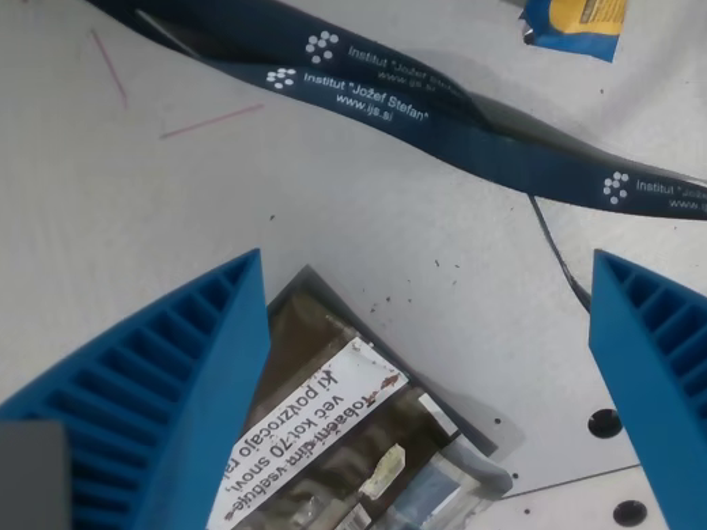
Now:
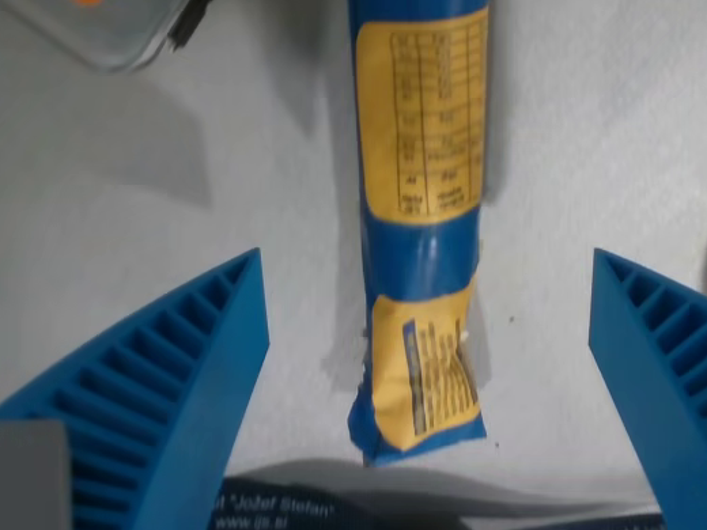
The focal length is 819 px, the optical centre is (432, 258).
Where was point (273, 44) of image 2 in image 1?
out of view
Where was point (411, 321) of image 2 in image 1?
out of view
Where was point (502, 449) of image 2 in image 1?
[604, 96]
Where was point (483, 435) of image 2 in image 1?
[609, 60]
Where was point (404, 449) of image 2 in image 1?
[566, 32]
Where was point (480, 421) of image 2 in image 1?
[615, 45]
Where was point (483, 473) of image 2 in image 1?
[581, 113]
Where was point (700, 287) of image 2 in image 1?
out of view
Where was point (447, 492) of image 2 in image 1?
[549, 121]
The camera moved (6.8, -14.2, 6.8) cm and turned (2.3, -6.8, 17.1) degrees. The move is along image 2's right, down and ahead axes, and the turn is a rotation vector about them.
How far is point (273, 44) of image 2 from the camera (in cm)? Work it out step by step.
In image 1: out of view, so can't triangulate
Estimated depth ≈ 22.0 cm
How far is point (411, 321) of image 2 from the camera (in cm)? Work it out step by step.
In image 1: out of view, so can't triangulate
Estimated depth ≈ 21.5 cm
